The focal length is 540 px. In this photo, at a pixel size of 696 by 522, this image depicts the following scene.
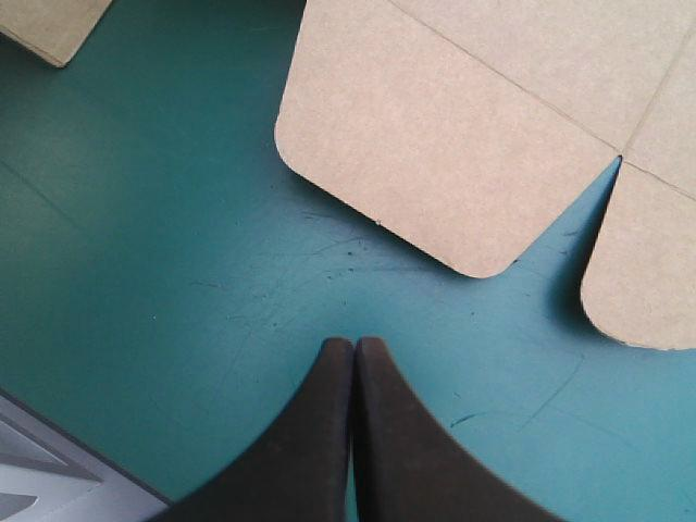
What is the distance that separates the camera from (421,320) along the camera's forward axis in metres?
0.265

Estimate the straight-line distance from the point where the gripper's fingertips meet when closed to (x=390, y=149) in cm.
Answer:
12.2

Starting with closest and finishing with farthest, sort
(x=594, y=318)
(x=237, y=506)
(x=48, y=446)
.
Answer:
(x=237, y=506) → (x=594, y=318) → (x=48, y=446)

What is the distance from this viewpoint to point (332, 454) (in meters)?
0.074

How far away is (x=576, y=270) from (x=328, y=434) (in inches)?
8.66

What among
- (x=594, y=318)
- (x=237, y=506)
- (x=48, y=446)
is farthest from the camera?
(x=48, y=446)

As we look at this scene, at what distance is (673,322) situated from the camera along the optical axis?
0.243 m

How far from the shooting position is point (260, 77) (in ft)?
0.924

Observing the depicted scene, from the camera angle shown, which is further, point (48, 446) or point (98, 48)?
point (48, 446)

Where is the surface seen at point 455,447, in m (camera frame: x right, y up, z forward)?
(0.016, -0.031, 0.078)

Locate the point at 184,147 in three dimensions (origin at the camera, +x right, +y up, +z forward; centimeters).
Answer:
(-8.4, 4.6, 27.8)

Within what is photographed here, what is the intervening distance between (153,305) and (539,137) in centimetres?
19.7

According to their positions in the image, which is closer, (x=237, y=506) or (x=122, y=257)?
(x=237, y=506)

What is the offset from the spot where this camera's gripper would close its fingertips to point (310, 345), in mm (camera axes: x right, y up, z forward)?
(-19, -22, 142)

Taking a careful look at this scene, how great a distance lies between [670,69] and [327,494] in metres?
0.254

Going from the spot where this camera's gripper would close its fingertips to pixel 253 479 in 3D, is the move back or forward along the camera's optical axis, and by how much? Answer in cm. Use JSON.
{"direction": "back", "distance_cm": 5.5}

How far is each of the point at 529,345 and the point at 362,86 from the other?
0.482 ft

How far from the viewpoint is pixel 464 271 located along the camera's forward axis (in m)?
0.228

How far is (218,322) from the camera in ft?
0.874

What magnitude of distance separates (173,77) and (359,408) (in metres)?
0.238

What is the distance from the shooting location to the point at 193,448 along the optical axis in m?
0.258

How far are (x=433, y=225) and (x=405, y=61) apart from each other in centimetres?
6.9

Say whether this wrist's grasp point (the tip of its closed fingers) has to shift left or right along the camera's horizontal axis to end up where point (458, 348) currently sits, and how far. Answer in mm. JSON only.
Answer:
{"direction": "right", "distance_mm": 53}

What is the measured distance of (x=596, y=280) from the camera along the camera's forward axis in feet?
0.809

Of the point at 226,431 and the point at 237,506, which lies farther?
the point at 226,431

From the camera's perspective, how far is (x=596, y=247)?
25.0 centimetres

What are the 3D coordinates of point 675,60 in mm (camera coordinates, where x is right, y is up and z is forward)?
(147, 79, 243)
